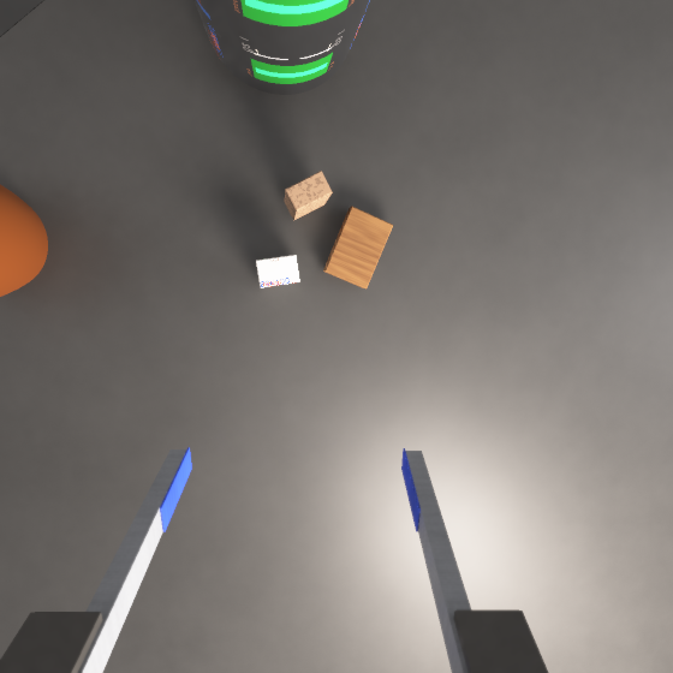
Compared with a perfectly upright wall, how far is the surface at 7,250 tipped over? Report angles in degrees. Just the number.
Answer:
2
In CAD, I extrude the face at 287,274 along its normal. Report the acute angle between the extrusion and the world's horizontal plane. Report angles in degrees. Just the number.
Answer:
90
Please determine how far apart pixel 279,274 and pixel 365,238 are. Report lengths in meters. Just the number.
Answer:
0.084
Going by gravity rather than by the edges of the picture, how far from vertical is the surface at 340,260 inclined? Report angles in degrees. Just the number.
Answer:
90
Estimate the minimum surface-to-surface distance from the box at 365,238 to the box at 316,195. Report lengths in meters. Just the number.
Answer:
0.020
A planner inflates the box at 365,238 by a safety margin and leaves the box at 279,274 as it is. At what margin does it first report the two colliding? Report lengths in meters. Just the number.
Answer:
0.023
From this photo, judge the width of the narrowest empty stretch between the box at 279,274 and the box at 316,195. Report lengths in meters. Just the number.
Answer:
0.030
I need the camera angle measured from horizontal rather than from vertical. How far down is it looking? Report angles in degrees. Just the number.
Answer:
80
